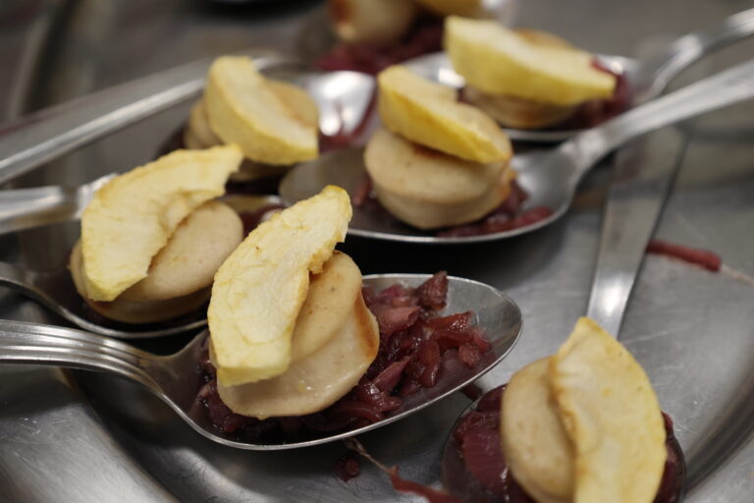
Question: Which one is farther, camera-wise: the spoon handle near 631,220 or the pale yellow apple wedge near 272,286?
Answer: the spoon handle

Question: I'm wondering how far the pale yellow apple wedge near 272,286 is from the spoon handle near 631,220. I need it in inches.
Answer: about 3.9 in

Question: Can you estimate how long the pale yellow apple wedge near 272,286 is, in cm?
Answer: about 4.0 cm

